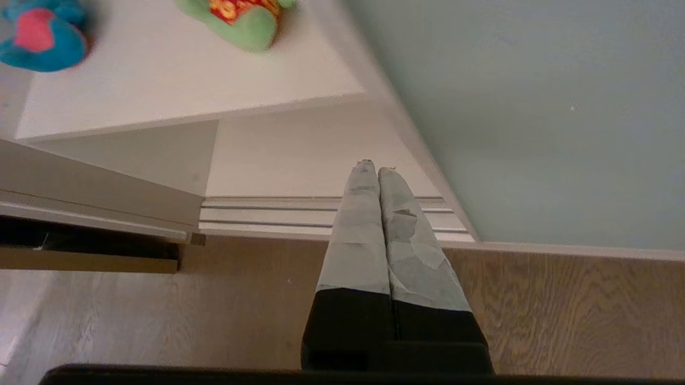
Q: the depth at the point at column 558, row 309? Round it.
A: 0.70 meters.
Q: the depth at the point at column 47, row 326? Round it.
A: 1.30 meters.
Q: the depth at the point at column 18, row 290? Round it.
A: 1.43 meters.
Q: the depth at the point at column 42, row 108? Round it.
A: 0.60 meters.
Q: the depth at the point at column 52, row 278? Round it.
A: 1.35 meters.
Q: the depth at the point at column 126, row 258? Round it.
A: 0.94 meters.
